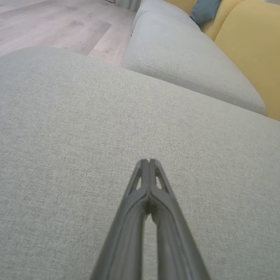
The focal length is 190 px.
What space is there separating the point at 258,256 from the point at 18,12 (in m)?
2.097

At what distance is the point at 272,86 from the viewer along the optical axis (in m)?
0.764

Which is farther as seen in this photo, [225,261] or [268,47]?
[268,47]

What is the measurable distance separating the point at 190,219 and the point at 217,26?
173.1 cm

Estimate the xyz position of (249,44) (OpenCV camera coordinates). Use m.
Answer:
(0.597, -0.525, 1.023)

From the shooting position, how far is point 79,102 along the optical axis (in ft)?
0.938

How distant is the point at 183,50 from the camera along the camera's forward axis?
75.5 cm

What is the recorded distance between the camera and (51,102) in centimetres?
27.2

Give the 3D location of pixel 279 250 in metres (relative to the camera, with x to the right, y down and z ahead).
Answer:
(0.165, 0.130, 0.206)

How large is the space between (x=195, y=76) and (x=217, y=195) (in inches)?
20.11

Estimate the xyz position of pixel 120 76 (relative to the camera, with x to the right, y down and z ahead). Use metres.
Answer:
(-0.040, -0.131, 0.401)

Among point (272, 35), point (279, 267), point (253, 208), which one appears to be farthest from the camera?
point (272, 35)

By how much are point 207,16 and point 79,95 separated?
5.874 ft

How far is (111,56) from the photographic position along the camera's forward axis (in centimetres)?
148.2

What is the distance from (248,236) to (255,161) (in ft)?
0.455

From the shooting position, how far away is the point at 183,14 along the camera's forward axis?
1.923 metres

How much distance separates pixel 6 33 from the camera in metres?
1.222

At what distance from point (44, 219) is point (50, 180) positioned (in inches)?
1.50

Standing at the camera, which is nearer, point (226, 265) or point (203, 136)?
point (226, 265)

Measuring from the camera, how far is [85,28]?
5.843 feet

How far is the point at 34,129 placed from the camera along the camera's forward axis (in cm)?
22.7

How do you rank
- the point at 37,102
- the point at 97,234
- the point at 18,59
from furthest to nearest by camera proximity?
the point at 18,59 > the point at 37,102 > the point at 97,234

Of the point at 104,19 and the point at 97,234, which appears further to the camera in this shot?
the point at 104,19
